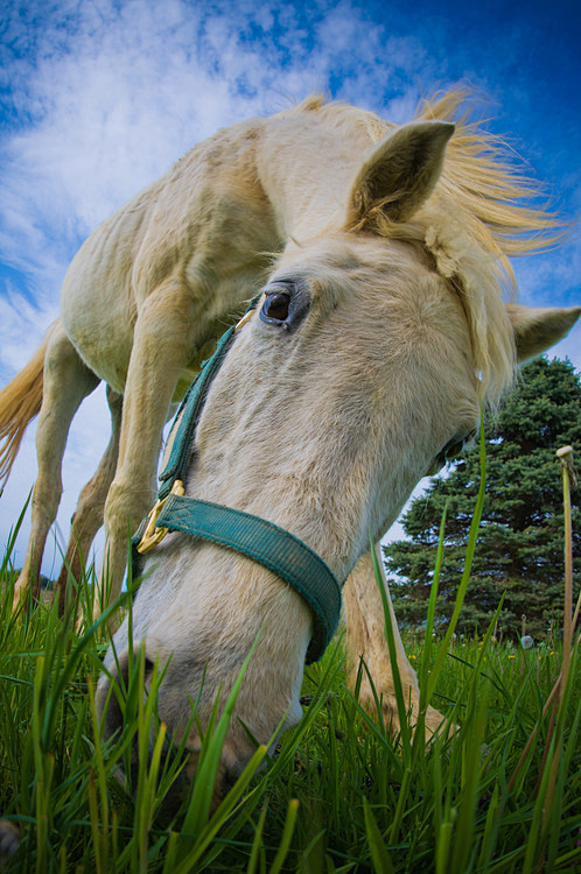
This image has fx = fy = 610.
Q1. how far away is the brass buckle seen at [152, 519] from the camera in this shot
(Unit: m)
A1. 0.453 m

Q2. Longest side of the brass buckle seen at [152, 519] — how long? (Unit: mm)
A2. 60 mm

